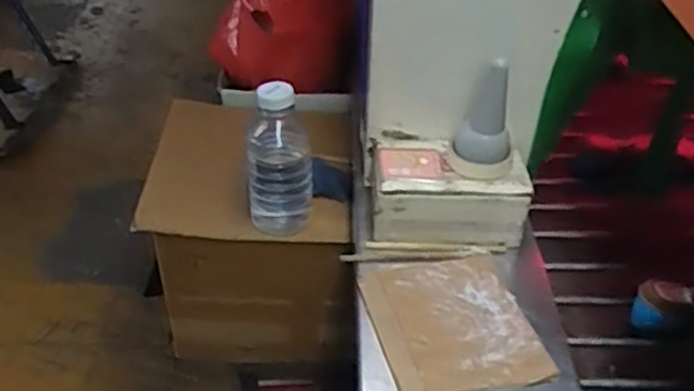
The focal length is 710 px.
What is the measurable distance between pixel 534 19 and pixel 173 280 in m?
0.682

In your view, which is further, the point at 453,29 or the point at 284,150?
the point at 284,150

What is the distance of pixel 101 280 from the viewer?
2.023 m

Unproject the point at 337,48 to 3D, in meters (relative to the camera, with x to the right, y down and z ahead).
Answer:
(-0.016, -0.266, 1.289)

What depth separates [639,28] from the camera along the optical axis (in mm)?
889

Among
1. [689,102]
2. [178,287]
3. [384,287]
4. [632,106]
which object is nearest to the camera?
[384,287]

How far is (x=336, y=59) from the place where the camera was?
130.3 cm

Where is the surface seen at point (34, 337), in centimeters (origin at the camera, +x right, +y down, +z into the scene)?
(-83.5, 37.8, 190.3)

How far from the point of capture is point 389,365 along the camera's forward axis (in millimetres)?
778

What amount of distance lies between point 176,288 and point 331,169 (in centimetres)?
32.2

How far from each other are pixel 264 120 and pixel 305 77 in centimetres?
36.7

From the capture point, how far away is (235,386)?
1.686 m

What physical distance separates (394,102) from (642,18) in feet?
1.065

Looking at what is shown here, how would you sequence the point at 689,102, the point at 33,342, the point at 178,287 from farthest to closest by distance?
the point at 33,342 → the point at 178,287 → the point at 689,102

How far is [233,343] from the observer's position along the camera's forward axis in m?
1.249

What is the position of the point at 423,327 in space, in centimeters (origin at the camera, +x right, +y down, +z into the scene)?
(8.8, 15.1, 81.7)

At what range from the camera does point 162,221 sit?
1128 mm

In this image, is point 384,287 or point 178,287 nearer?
point 384,287

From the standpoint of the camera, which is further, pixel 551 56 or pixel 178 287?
pixel 178 287

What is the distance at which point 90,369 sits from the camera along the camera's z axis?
1.832 meters

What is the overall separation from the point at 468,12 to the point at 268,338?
0.649 m

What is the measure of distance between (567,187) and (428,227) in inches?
14.90

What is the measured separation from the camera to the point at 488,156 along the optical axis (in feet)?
2.999
